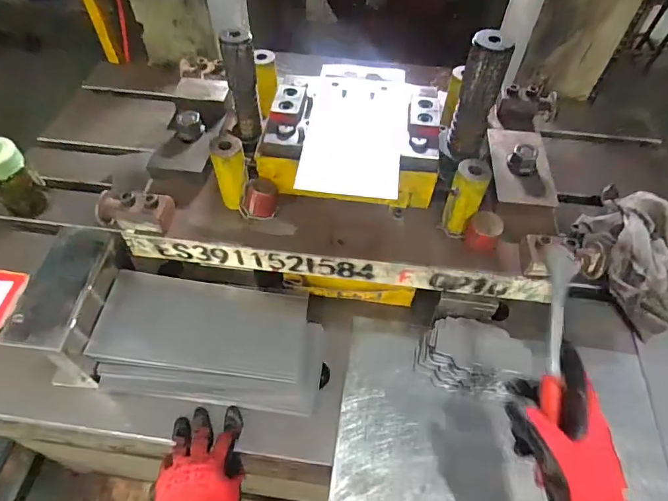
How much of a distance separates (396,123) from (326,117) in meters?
0.092

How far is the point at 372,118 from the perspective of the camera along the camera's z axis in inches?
23.16

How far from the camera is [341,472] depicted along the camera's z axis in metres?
0.526

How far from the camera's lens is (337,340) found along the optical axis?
2.055 ft

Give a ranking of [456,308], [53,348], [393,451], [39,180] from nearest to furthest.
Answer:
[53,348]
[393,451]
[456,308]
[39,180]

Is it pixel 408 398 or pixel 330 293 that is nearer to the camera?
pixel 408 398

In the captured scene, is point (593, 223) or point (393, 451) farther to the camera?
point (593, 223)

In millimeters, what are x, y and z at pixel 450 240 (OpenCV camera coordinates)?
(154, -13, 580)

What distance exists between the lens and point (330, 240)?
0.573 metres

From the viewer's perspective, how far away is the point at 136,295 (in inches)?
22.98

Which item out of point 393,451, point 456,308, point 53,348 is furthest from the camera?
point 456,308

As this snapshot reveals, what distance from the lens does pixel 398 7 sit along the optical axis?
88.66 inches

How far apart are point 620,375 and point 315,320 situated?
1.426 ft

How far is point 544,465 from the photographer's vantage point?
356mm

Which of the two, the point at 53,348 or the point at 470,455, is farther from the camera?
the point at 470,455

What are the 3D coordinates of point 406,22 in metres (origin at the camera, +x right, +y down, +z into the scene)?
(0.374, -1.169, 2.250)

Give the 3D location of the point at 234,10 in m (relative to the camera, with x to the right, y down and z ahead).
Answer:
(-0.245, -0.589, 1.073)

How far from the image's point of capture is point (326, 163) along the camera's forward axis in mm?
536

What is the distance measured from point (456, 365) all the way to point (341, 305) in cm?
18.3

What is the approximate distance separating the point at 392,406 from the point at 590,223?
18.65 inches

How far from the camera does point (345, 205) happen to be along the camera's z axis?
585 millimetres

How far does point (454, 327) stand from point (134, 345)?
16.91 inches

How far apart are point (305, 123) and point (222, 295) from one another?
279mm
